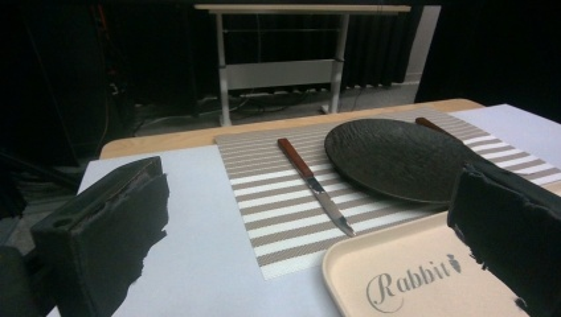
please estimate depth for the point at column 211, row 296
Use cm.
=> Roughly 23.0 centimeters.
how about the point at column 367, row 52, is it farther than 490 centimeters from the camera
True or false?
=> false
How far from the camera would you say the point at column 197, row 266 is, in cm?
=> That's 25.4 centimeters.
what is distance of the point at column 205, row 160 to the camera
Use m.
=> Estimated at 0.398 meters.
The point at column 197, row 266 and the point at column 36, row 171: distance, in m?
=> I get 1.235 meters.
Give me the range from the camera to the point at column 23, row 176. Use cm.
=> That's 127.9 centimeters.
